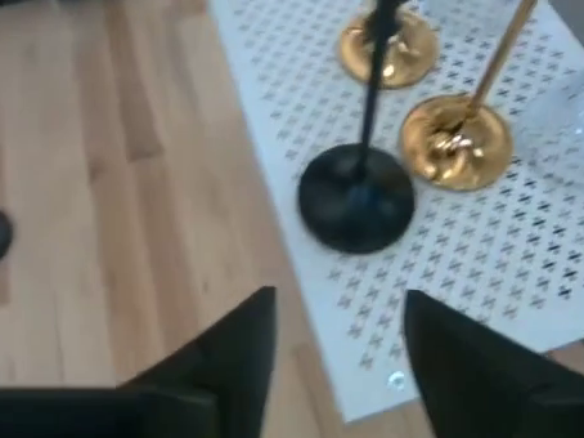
Is the gold holder at pixel x=457, y=137 leftward or rightward of the gripper?
right
up or down in the cam view to aim at the gold holder at pixel x=457, y=137
up
How far forward is the gold holder at pixel x=457, y=137, measured from the fingertips along where the gripper points?
14.5 cm
